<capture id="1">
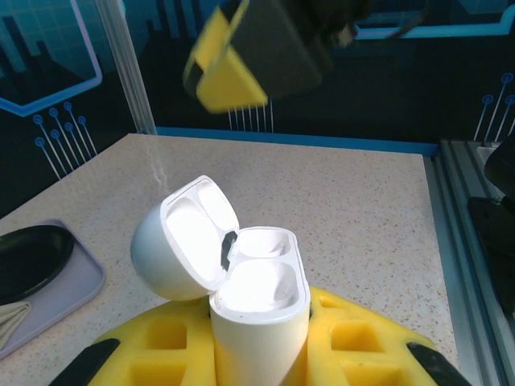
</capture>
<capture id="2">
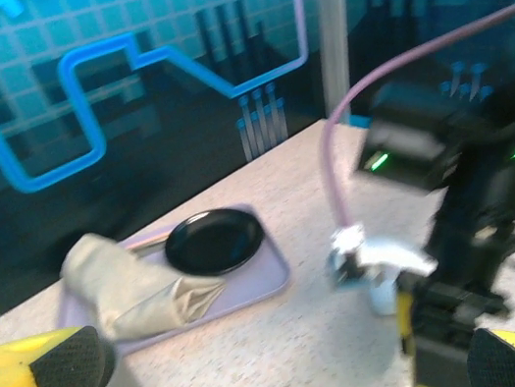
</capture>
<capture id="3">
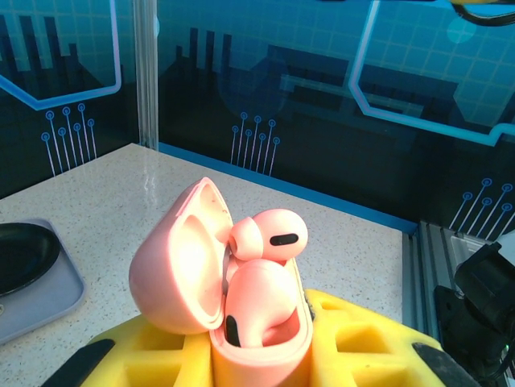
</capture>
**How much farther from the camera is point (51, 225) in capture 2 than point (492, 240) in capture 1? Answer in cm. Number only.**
18.1

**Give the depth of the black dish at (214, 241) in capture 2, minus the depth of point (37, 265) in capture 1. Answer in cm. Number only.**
15.5

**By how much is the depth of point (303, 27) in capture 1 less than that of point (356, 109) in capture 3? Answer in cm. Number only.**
48.4

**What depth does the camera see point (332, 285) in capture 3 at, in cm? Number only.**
49.5

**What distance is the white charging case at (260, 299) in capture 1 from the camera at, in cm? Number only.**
6.5

